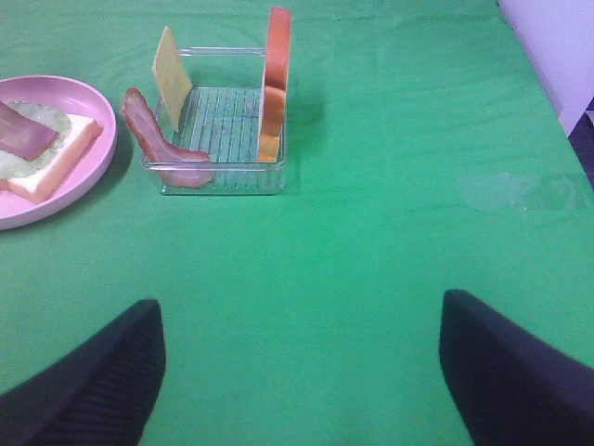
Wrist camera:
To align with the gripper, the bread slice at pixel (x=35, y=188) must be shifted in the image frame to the right.
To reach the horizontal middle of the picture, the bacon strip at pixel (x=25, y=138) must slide right.
